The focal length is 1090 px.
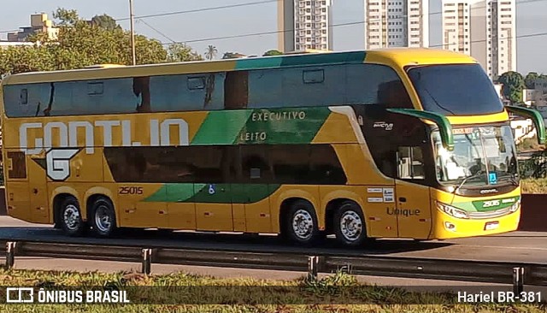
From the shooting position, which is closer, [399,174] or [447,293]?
[447,293]

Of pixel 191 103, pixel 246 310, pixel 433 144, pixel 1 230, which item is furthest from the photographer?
pixel 1 230

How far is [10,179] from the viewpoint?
2600 cm

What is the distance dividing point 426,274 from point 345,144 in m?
7.52

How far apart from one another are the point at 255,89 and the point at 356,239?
11.9ft

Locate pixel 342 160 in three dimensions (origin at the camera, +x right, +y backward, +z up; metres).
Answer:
(1.27, -20.09, -0.07)

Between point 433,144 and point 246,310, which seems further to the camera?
point 433,144

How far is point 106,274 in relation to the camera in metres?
15.9

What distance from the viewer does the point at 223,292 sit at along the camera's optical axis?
13.7 m

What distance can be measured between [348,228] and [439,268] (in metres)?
7.68

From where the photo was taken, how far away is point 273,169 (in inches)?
836

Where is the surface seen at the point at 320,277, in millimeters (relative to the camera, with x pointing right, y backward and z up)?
(604, -14062, -1567)

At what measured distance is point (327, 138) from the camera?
66.4 feet

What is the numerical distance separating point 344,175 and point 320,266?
6.47 meters

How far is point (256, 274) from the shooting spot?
16.2 metres

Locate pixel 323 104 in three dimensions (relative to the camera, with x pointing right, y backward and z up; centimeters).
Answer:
(93, -2027, 97)

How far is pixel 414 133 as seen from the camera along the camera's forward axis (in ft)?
62.2

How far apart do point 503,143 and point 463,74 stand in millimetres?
1449

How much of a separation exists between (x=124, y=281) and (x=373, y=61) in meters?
7.16

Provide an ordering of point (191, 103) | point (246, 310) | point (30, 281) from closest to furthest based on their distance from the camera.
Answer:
point (246, 310)
point (30, 281)
point (191, 103)

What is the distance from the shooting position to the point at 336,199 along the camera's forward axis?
20.4 metres

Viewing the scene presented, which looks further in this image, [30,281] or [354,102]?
[354,102]

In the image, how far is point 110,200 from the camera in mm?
24266
